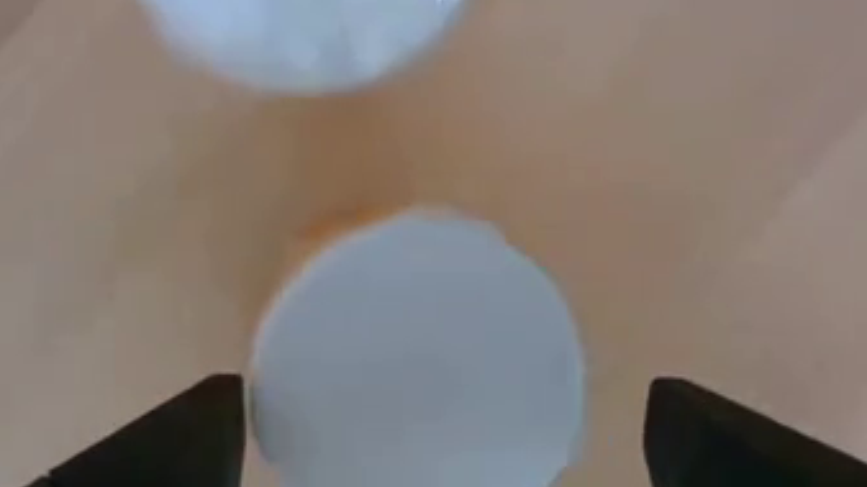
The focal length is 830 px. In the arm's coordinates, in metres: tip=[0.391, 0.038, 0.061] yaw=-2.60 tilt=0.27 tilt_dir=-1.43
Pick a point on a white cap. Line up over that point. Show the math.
White cap: pixel (416, 378)
Going straight down, the gripper lands at: (446, 424)
Offset right in the picture ≈ -0.004 m
Offset up in the picture ≈ 0.007 m
Picture right, in the arm's axes = (cos(yaw), sin(yaw)) = (cos(-2.60), sin(-2.60)) = (-0.857, -0.516)
Picture up, in the arm's axes = (-sin(yaw), cos(yaw)) = (0.516, -0.857)
Move = offset right × picture right + offset up × picture up = -0.004 × (-0.857, -0.516) + 0.007 × (0.516, -0.857) = (0.007, -0.004) m
Goal = tip + move = (0.391, 0.038) + (0.007, -0.004) = (0.398, 0.034) m
Length of the move = √(0.007² + (-0.004)²) = 0.008 m
Lined up to begin with (within 0.02 m)? 0.008 < 0.02, so yes
